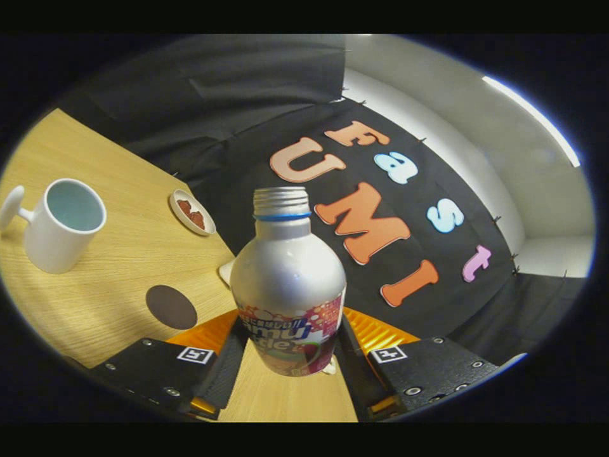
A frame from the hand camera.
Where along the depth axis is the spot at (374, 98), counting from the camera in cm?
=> about 119.4 centimeters
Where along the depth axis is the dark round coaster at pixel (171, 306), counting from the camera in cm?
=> about 26.4 centimeters
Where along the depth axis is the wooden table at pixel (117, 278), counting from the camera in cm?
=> about 19.1 centimeters
